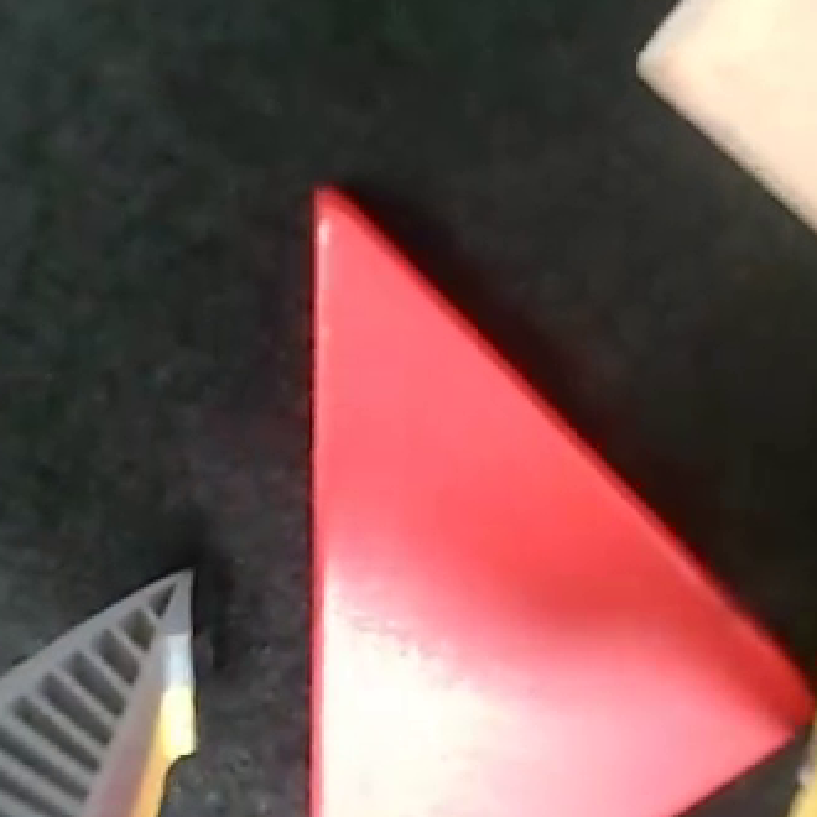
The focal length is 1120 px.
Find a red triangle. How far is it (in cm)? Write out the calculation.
Position in the image: (476, 672)
Edge pixels: (312, 616), (750, 622)
Span in the image = √((750 − 312)² + (622 − 616)²) = 438 px
Real span ≈ 3.9 cm
Depth = focal length × real span ÷ span in the image = 1120 × 3.9 ÷ 438 = 10.0 cm
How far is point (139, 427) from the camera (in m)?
0.099
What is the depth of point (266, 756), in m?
0.114
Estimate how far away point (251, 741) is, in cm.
11.3
